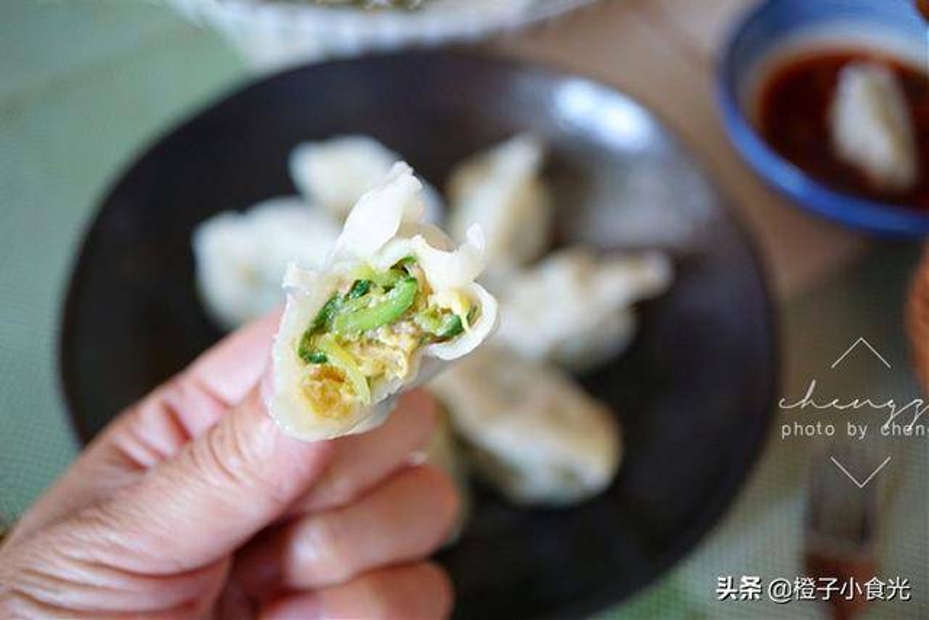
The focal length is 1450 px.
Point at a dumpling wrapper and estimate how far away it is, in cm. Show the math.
Location: (379, 250)
Opposite edges: (289, 433), (420, 183)
Size in the image = √((420 - 289)² + (433 - 183)²) = 282 px
Actual size ≈ 4.8 cm
Distance from the camera = focal length × actual size / size in the image = 1450 × 4.8 / 282 = 24.7 cm
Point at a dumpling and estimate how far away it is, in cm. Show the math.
Location: (376, 314)
Opposite edges: (289, 433), (437, 230)
Size in the image = √((437 - 289)² + (433 - 230)²) = 251 px
Actual size ≈ 4.4 cm
Distance from the camera = focal length × actual size / size in the image = 1450 × 4.4 / 251 = 25.4 cm
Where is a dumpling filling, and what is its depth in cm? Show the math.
Location: (375, 334)
Opposite edges: (301, 386), (455, 291)
Size in the image = √((455 - 301)² + (386 - 291)²) = 181 px
Actual size ≈ 3.2 cm
Distance from the camera = focal length × actual size / size in the image = 1450 × 3.2 / 181 = 25.6 cm
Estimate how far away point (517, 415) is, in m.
0.378
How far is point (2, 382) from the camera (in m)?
0.374
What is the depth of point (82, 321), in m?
0.360
